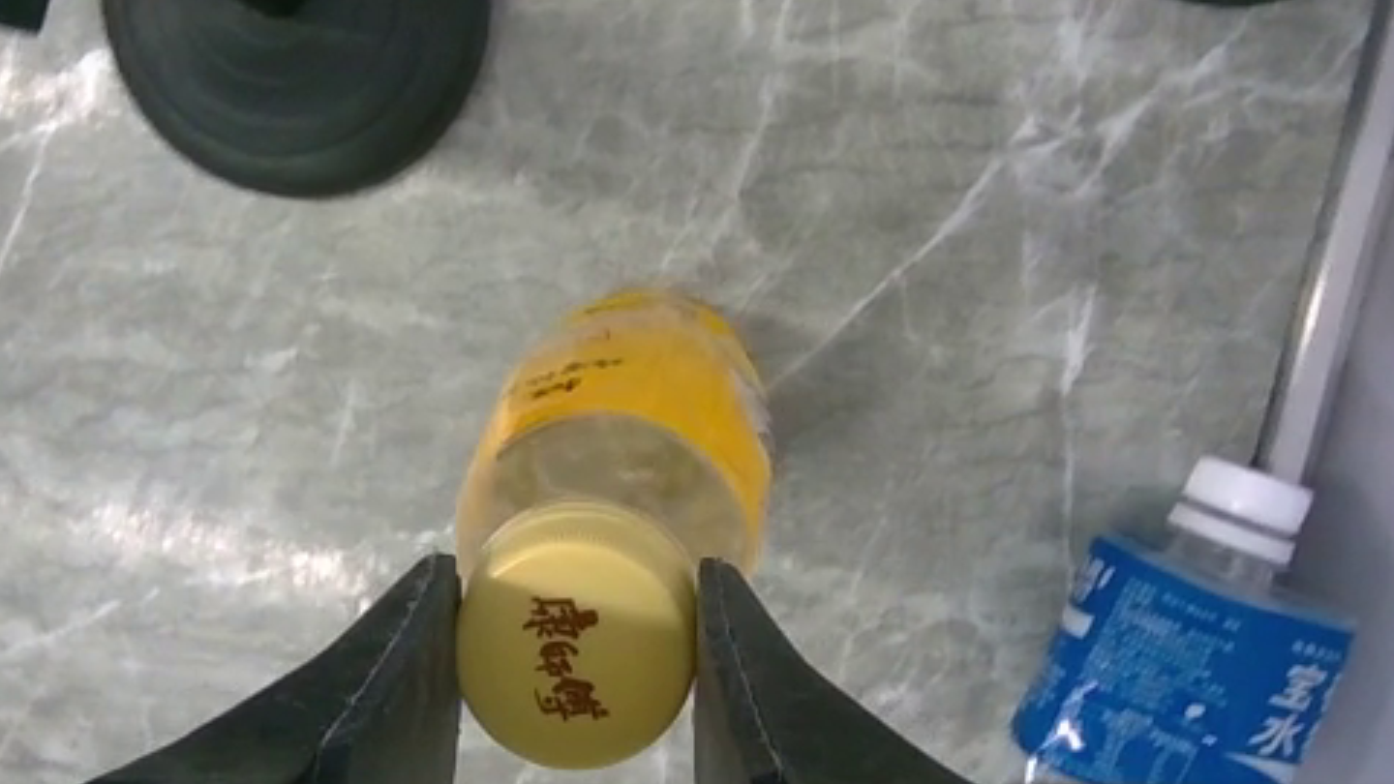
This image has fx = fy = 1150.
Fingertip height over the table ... 20.4 cm
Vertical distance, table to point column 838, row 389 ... 0.0 cm
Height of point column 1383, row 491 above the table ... 1.7 cm
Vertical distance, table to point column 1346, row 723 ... 3.2 cm
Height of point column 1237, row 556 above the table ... 4.2 cm
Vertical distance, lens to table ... 34.7 cm
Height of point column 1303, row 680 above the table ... 5.0 cm
